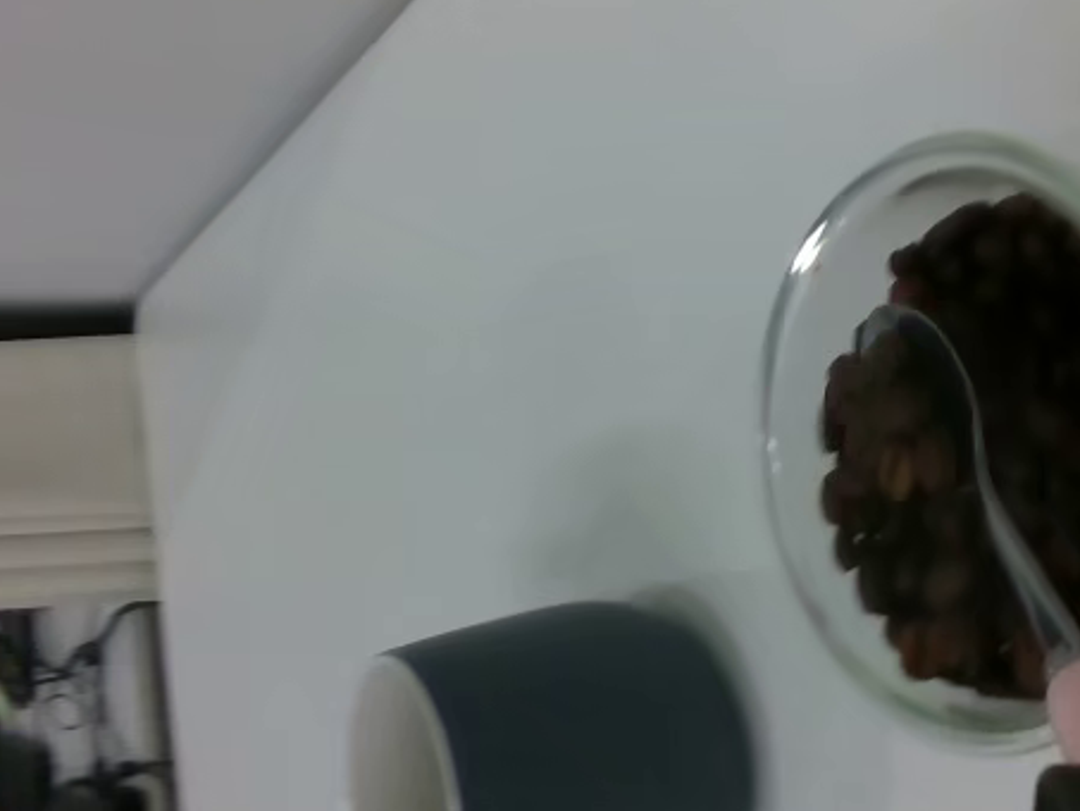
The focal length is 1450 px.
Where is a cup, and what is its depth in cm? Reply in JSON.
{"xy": [554, 759], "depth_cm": 35.3}
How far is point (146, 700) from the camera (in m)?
1.35
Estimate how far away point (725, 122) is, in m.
0.38
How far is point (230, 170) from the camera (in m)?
0.72
